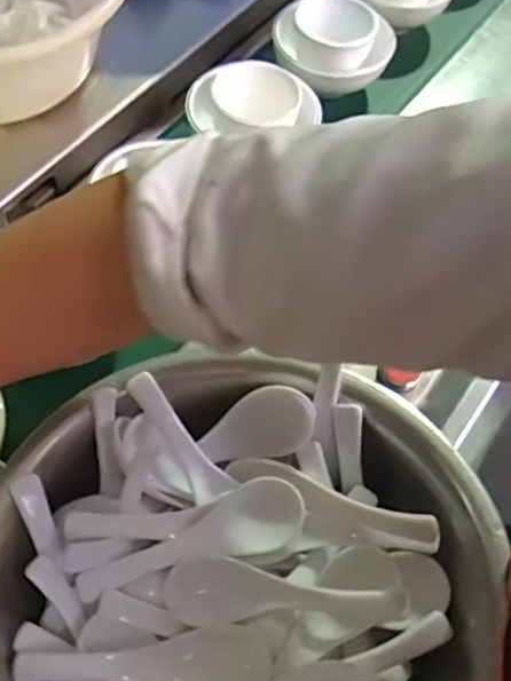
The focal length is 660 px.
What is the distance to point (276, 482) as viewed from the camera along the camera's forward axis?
13.46 inches

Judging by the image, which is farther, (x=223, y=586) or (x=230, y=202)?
(x=223, y=586)

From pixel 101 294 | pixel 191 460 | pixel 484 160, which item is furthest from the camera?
pixel 191 460

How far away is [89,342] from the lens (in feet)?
0.94

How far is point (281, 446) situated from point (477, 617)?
14.5 cm

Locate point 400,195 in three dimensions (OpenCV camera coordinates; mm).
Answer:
(43, -44, 207)

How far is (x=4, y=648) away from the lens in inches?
11.65

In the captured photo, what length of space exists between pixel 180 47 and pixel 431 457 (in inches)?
21.81

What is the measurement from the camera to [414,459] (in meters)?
0.35

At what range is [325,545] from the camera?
0.34 m

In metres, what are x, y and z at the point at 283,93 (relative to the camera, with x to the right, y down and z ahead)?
(0.022, -0.210, 0.580)

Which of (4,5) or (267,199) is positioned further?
(4,5)

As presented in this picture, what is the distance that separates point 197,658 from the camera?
311mm

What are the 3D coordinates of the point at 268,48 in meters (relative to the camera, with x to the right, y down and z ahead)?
(0.010, -0.280, 0.657)

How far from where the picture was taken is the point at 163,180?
24.4 centimetres

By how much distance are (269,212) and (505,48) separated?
0.55 m

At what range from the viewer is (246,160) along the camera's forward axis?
24.4 centimetres

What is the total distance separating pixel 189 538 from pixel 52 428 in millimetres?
92

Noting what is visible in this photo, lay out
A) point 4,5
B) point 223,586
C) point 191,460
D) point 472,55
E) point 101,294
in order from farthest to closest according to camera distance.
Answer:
point 472,55 → point 4,5 → point 191,460 → point 223,586 → point 101,294

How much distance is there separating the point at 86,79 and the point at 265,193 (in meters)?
0.43

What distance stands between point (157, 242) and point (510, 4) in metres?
0.61

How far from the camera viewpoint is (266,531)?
33.9cm

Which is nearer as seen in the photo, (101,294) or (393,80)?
(101,294)
